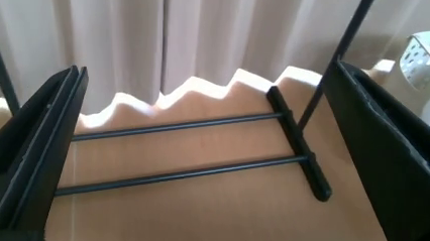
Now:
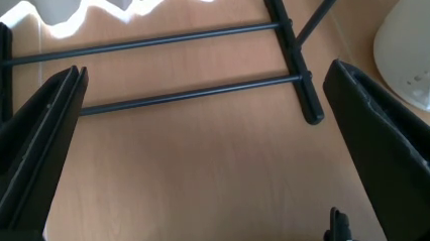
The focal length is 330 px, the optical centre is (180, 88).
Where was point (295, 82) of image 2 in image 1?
[301, 162]
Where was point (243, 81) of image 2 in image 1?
[255, 162]
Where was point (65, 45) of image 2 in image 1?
[95, 131]
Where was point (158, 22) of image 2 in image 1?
[177, 114]
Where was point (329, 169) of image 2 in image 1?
out of view
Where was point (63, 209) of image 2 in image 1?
out of view
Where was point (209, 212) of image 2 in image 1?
out of view
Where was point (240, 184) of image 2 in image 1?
out of view
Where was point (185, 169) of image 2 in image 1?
out of view
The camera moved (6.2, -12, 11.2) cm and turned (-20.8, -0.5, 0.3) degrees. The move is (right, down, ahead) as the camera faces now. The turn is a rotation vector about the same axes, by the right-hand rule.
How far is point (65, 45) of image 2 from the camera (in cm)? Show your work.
Match in image 1: (95, 131)
Lens distortion: small
Without the rotation = (95, 131) rotated by (20.8, 0.5, -0.3) degrees = (96, 10)
Parallax in y = 10 - 45 = -35 px
Pixels from centre = 10 - 88 = -78 px
Depth = (focal length * move down - pixels from centre * move ahead) / parallax = (330 * (-12) - (-78) * 11.2) / (-35) = (-3960 - (-873.6)) / (-35) = -3086.4 / (-35) = 88.2 cm
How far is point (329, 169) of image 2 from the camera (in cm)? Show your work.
Match in image 1: out of view, so can't triangulate
Depth ~ 78.2 cm
